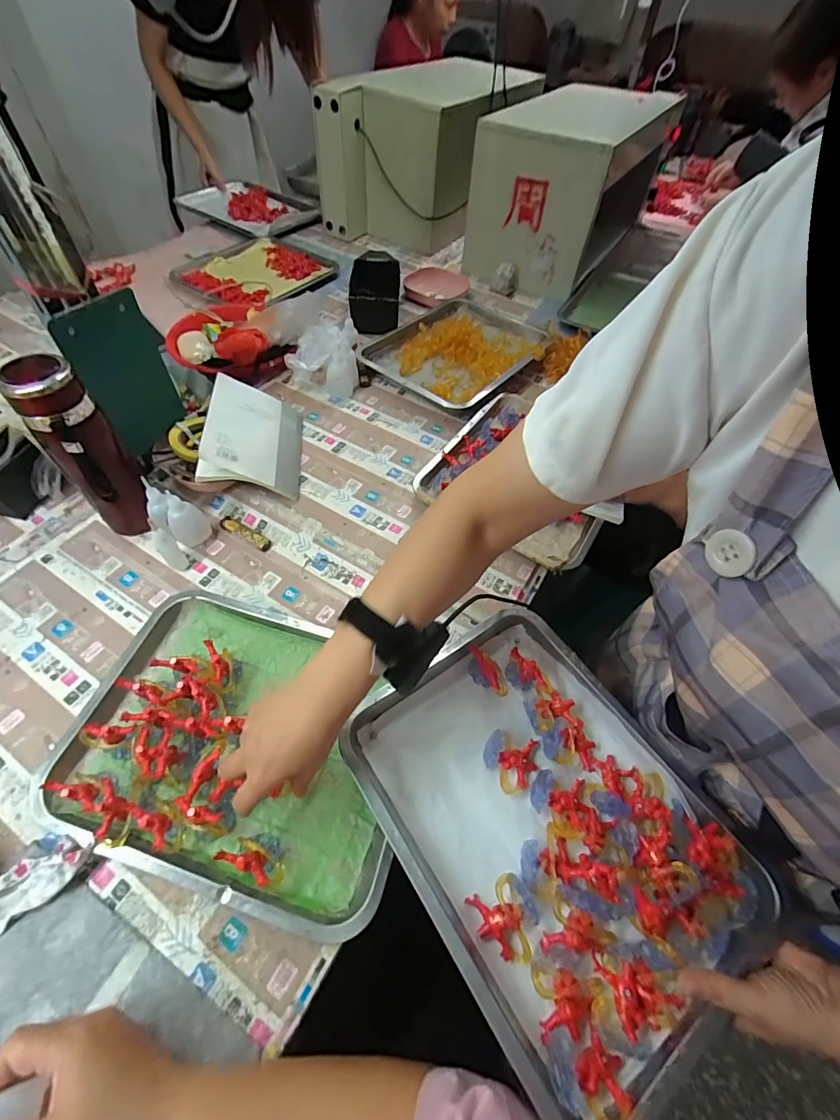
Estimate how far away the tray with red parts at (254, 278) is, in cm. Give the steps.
Edge pixels: (170, 277), (336, 269)
Real size: about 38.6 cm
Size in the image = sqrt((336 - 170)^2 + (277 - 269)^2) = 166 px
Focal length: about 440 px
Depth = focal length * real size / size in the image = 440 * 38.6 / 166 = 102.3 cm
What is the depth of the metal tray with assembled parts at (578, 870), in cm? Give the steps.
Edge pixels: (363, 706), (652, 1114)
Real size: about 46.2 cm
Size in the image = sqrt((652 - 363)^2 + (1114 - 706)^2) = 500 px
Depth = focal length * real size / size in the image = 440 * 46.2 / 500 = 40.7 cm
